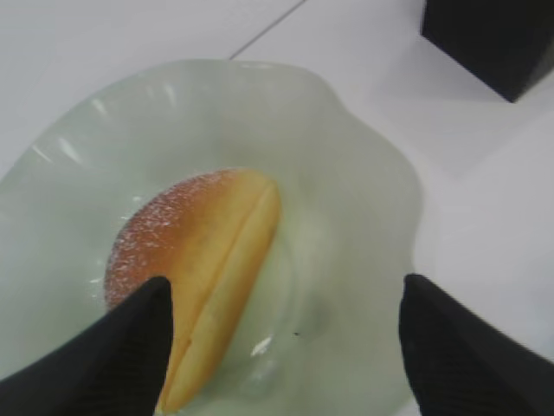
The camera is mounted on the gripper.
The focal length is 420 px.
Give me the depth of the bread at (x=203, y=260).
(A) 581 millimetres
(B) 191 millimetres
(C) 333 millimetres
(B) 191 millimetres

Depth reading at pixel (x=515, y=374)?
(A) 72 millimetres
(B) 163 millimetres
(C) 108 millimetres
(A) 72 millimetres

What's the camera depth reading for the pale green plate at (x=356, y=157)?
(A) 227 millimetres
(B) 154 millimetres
(A) 227 millimetres

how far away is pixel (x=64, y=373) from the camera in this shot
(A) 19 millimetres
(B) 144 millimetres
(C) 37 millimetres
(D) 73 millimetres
(D) 73 millimetres

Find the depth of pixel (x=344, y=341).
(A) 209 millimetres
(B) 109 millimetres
(A) 209 millimetres

